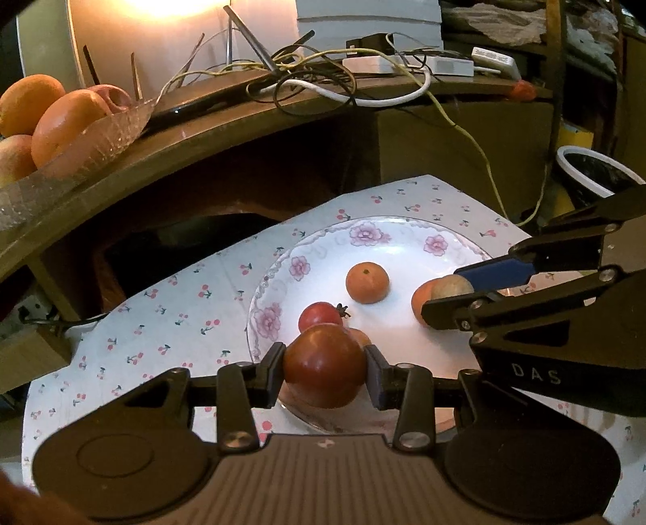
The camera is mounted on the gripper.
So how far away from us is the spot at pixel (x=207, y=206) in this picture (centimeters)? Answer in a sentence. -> From the lens, the spot at pixel (x=207, y=206) is about 31 centimeters away.
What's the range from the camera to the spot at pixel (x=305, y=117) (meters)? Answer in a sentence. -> In this image, the depth of the spot at pixel (x=305, y=117) is roughly 0.25 meters.
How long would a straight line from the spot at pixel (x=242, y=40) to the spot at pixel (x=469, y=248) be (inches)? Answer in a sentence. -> The segment joining the spot at pixel (x=242, y=40) and the spot at pixel (x=469, y=248) has a length of 23 inches.
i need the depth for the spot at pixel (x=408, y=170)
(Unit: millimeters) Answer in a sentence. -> From where the picture was taken, the spot at pixel (x=408, y=170) is about 352 millimeters away.
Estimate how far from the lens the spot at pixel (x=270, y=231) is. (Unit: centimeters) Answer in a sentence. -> From where the picture was taken, the spot at pixel (x=270, y=231) is about 31 centimeters away.
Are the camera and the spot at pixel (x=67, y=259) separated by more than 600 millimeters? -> no
